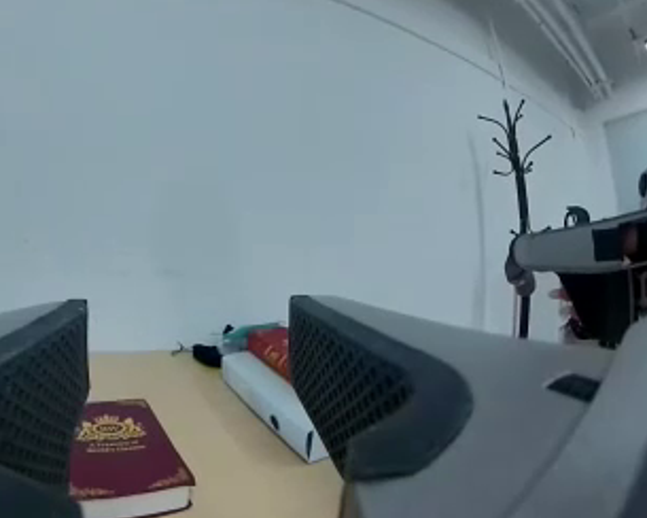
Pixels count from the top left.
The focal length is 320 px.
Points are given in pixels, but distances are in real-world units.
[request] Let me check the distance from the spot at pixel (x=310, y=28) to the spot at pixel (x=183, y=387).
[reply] Around 50.3 inches.
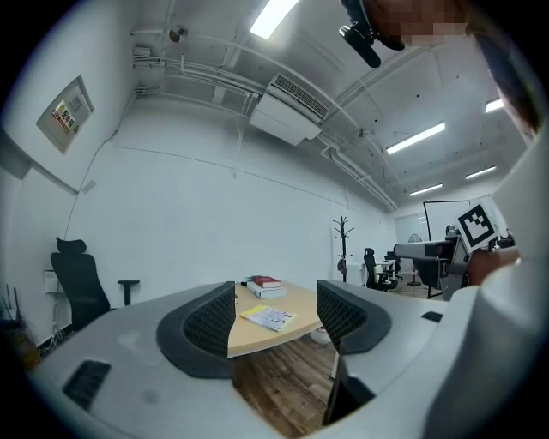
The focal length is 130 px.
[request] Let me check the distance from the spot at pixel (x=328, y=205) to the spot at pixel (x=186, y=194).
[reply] Around 91.6 inches.
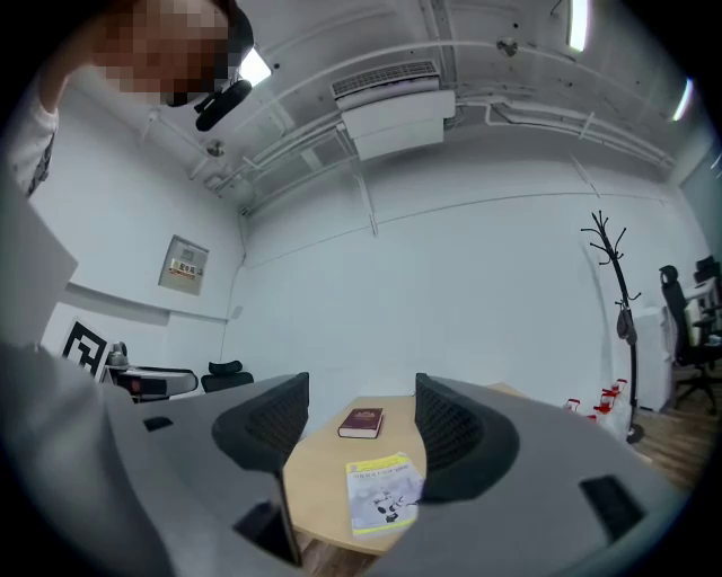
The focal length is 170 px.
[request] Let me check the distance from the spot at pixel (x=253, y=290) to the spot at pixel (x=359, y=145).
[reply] Around 72.5 inches.
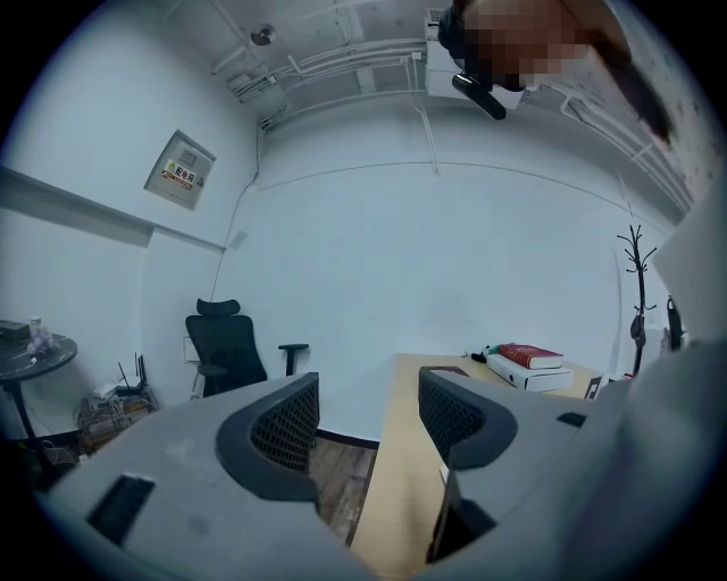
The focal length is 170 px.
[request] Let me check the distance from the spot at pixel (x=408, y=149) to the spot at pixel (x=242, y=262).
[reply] Around 65.9 inches.
